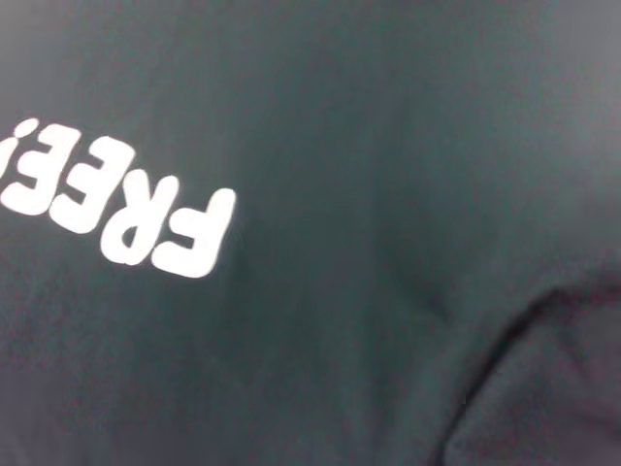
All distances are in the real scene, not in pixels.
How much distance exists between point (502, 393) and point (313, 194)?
0.403 feet

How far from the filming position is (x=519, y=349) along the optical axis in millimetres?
228

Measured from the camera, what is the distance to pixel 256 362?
260 millimetres

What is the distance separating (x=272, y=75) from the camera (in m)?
0.323

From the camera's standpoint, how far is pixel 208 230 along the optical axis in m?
0.296

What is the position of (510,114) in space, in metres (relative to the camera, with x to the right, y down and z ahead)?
(0.088, -0.054, 0.268)

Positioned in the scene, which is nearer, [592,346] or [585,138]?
[592,346]

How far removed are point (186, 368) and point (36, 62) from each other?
0.246m

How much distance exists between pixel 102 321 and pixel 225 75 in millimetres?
150

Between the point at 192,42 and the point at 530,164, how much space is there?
21.0 centimetres

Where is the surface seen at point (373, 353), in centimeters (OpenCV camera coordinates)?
(2.4, 5.0, 24.5)

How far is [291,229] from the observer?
11.06 inches

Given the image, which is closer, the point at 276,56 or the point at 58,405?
the point at 58,405

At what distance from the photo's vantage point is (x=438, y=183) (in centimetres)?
26.6

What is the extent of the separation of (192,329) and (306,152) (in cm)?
10.3

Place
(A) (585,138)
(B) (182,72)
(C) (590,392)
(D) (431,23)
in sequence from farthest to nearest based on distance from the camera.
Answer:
(B) (182,72) → (D) (431,23) → (A) (585,138) → (C) (590,392)

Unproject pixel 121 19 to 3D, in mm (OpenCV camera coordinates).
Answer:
(-125, -138, 381)

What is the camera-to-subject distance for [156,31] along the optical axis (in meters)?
0.366

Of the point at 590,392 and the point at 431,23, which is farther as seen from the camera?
the point at 431,23

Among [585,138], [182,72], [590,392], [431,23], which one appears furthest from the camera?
[182,72]

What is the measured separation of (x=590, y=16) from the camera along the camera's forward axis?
10.82 inches

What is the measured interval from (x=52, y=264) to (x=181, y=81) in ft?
0.412

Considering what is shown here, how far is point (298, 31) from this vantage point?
0.330 metres
